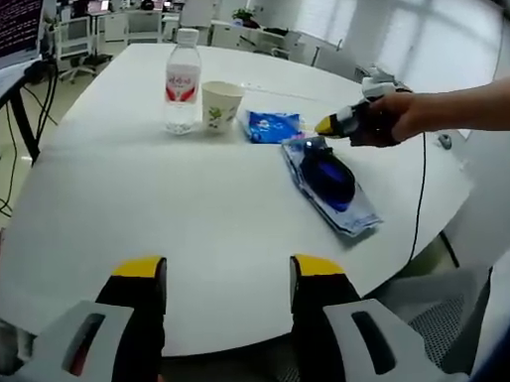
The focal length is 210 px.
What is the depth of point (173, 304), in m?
0.166
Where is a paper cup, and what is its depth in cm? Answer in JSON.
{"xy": [221, 106], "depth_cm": 33.7}
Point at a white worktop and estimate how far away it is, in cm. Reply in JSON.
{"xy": [151, 227], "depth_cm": 22.3}
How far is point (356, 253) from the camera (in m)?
0.240
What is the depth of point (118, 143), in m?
0.314
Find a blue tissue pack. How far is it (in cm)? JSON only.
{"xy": [272, 125], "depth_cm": 41.8}
